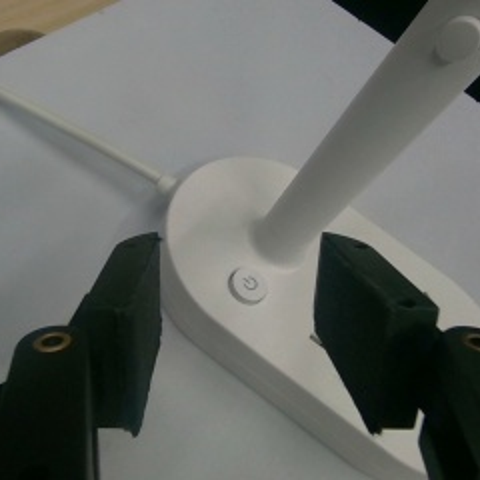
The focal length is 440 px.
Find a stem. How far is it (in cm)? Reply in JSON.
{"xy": [365, 141], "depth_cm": 13.1}
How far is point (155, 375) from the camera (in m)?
0.182
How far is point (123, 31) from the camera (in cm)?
28.7
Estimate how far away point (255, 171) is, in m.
0.214
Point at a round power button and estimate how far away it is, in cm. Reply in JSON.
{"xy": [249, 287], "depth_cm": 17.8}
